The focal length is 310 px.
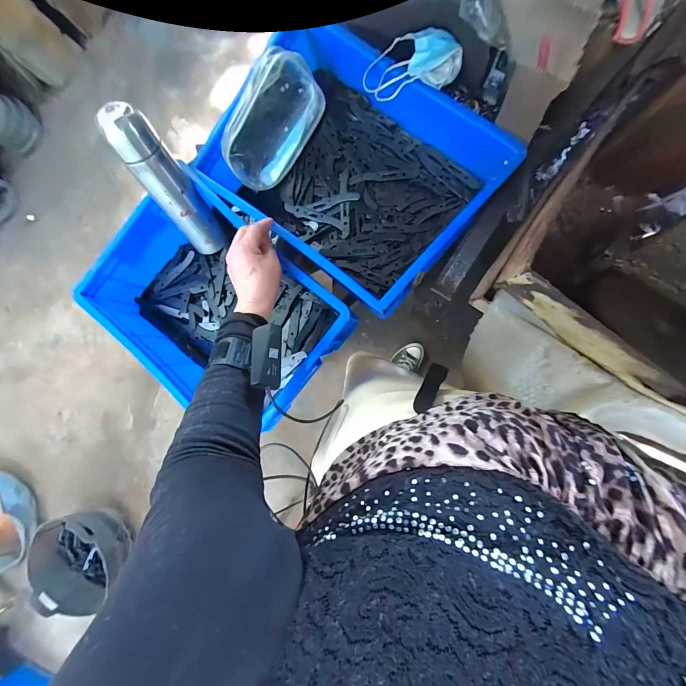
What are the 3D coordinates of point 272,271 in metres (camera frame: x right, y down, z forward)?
(-0.095, -0.096, 0.416)

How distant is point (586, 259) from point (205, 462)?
60.9 cm

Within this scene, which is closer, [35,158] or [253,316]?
[253,316]

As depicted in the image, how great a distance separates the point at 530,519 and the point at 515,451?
33mm

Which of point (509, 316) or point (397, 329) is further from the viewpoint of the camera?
point (397, 329)

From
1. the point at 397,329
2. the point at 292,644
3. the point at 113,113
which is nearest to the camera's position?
the point at 292,644

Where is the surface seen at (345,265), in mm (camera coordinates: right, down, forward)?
(5, -141, 556)

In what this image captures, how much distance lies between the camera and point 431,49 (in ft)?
1.330

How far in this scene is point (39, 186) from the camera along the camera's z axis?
1.426 meters

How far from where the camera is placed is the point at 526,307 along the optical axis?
447 mm

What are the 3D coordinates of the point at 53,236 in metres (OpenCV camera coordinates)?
(-1.390, -0.512, 1.472)

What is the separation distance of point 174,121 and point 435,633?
5.866 feet

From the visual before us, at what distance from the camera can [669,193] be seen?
1.520 ft

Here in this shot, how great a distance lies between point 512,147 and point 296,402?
3.411ft

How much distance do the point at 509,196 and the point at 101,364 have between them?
1.783m

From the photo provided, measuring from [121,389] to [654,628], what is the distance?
1865mm

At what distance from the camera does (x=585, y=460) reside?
16.7cm

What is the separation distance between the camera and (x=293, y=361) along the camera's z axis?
55.3cm

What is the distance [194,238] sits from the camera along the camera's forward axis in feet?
1.853

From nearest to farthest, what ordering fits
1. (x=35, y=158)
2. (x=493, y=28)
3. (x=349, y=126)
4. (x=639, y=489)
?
(x=639, y=489)
(x=493, y=28)
(x=349, y=126)
(x=35, y=158)

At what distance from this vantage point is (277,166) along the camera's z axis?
549 millimetres

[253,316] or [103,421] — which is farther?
[103,421]

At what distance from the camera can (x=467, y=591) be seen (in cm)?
12.1
